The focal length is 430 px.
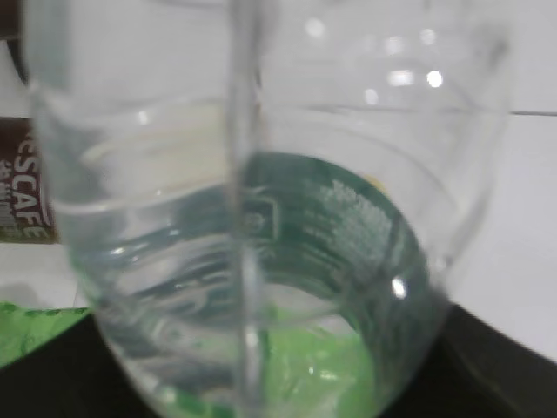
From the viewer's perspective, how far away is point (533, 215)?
0.989ft

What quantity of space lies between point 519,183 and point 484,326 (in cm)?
26.2

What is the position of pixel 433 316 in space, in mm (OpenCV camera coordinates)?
(30, 24, 84)

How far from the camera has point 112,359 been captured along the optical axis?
7.5cm

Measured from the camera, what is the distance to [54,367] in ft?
0.225

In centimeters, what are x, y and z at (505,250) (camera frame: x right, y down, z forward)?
(15.9, 4.0, 30.4)

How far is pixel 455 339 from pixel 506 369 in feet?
0.034

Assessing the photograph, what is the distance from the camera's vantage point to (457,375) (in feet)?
0.222

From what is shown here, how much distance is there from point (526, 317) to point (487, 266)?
0.131 ft

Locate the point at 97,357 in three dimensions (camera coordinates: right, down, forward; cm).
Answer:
(-3.0, 2.7, 7.2)

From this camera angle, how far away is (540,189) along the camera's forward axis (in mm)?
301

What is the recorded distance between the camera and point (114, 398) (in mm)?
75

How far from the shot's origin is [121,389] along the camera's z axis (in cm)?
7.8

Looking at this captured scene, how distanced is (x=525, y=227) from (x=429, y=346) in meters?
0.265

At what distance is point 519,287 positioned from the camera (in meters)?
0.298

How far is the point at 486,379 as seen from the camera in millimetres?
63
